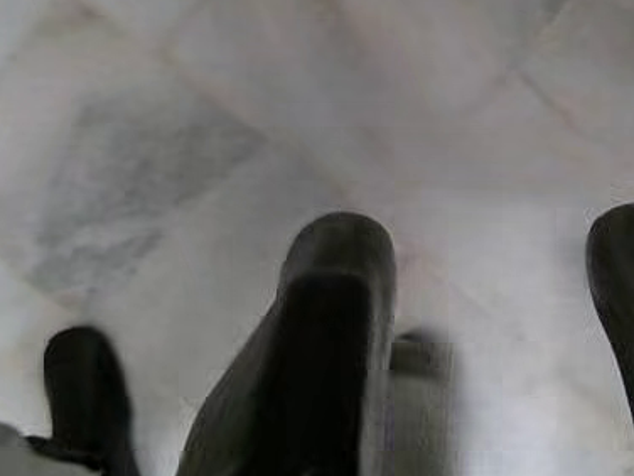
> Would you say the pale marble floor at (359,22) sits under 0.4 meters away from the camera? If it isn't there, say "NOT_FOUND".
No.
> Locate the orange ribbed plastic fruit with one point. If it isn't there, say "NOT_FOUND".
NOT_FOUND
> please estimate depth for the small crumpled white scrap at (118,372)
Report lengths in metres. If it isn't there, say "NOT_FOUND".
NOT_FOUND
